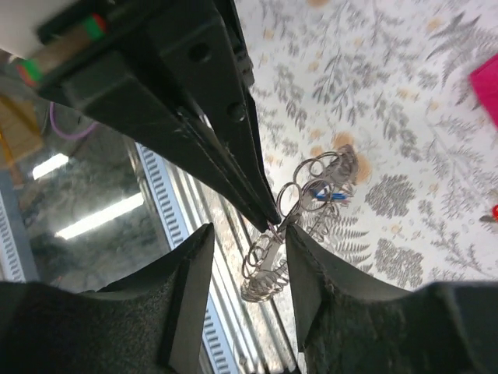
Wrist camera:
Determine the axial distance between the fingertips and the pink cloth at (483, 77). Give it in centimetres. Leave out the unit.
25.2

Would you need to slide right to line up with the pink cloth? Yes or no?
yes

